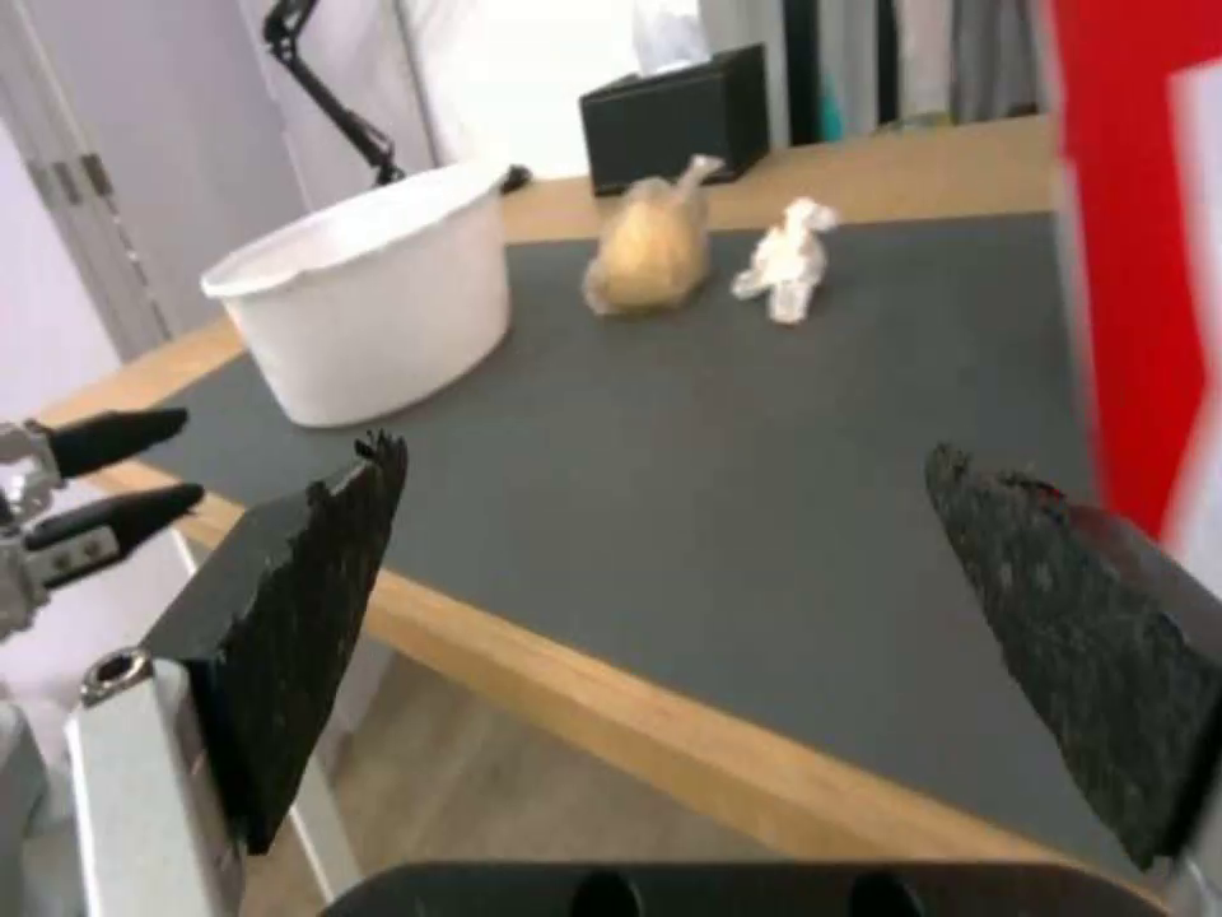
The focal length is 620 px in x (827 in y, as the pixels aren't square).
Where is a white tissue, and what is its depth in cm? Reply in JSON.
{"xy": [787, 269], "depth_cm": 41.1}
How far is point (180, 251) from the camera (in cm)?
108.7
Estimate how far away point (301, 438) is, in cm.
45.8
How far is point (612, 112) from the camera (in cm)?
76.1
